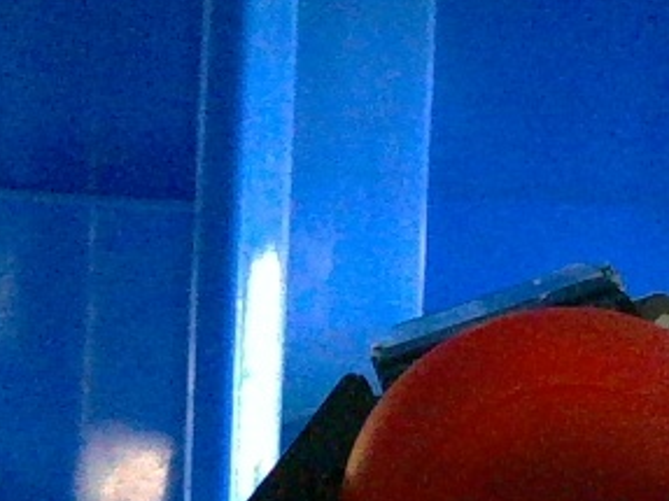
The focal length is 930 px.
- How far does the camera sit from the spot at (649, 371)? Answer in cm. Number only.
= 7.1
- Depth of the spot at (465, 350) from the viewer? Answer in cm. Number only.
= 7.6
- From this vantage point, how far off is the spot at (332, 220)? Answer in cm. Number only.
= 47.9
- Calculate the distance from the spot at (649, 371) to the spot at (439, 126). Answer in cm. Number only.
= 48.5
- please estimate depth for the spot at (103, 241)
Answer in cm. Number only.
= 24.8
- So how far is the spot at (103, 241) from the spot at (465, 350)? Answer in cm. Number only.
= 18.6
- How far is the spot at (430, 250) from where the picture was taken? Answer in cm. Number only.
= 56.1
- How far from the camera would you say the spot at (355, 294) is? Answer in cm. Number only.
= 50.0
